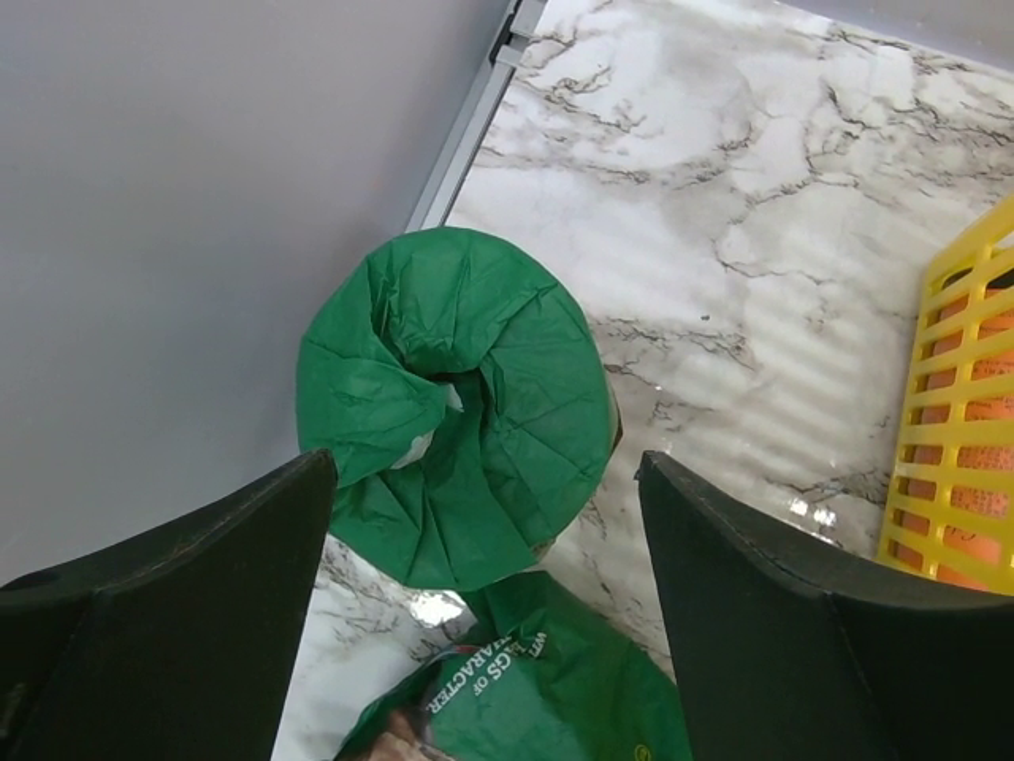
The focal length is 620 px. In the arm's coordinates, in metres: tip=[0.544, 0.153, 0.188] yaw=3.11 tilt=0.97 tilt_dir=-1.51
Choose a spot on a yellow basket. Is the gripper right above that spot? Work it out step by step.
Yellow basket: pixel (948, 516)
Spot straight below the gripper: (511, 460)
Offset right in the picture: about 0.151 m
Offset up in the picture: about -0.020 m
Picture right, in the arm's axes = (cos(yaw), sin(yaw)) = (cos(3.11), sin(3.11)) = (-1.000, 0.032)
Picture up, in the arm's axes = (-sin(yaw), cos(yaw)) = (-0.032, -1.000)
Move = offset right * picture right + offset up * picture up = 0.151 * (-1.000, 0.032) + (-0.020) * (-0.032, -1.000) = (-0.150, 0.025) m
New position = tip + move = (0.544, 0.153) + (-0.150, 0.025) = (0.394, 0.178) m
Distance to move = sqrt((-0.150)^2 + 0.025^2) = 0.152 m
Lined up (within 0.02 m)? 0.152 >= 0.02, so no
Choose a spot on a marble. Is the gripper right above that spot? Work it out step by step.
Marble: pixel (740, 175)
Spot straight below the gripper: (511, 460)
Offset right in the picture: about 0.100 m
Offset up in the picture: about 0.136 m
Picture right, in the arm's axes = (cos(yaw), sin(yaw)) = (cos(3.11), sin(3.11)) = (-1.000, 0.032)
Picture up, in the arm's axes = (-sin(yaw), cos(yaw)) = (-0.032, -1.000)
Move = offset right * picture right + offset up * picture up = 0.100 * (-1.000, 0.032) + 0.136 * (-0.032, -1.000) = (-0.104, -0.133) m
New position = tip + move = (0.544, 0.153) + (-0.104, -0.133) = (0.440, 0.020) m
Distance to move = sqrt((-0.104)^2 + (-0.133)^2) = 0.169 m
Lined up (within 0.02 m)? 0.169 >= 0.02, so no
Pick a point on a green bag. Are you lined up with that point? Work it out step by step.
Green bag: pixel (452, 355)
Spot straight below the gripper: (511, 460)
Offset right in the picture: about -0.019 m
Offset up in the picture: about 0.033 m
Picture right, in the arm's axes = (cos(yaw), sin(yaw)) = (cos(3.11), sin(3.11)) = (-1.000, 0.032)
Picture up, in the arm's axes = (-sin(yaw), cos(yaw)) = (-0.032, -1.000)
Move = offset right * picture right + offset up * picture up = -0.019 * (-1.000, 0.032) + 0.033 * (-0.032, -1.000) = (0.018, -0.034) m
New position = tip + move = (0.544, 0.153) + (0.018, -0.034) = (0.562, 0.119) m
Distance to move = sqrt(0.018^2 + (-0.034)^2) = 0.038 m
Lined up (within 0.02 m)? 0.038 >= 0.02, so no
